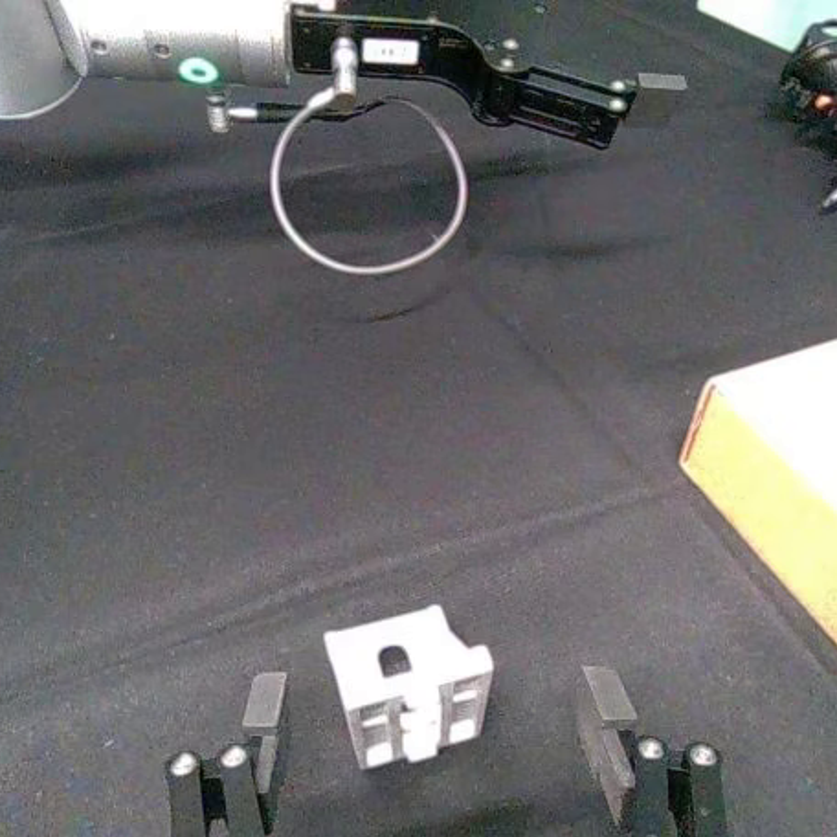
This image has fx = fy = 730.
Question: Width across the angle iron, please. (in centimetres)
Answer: 3.6 centimeters

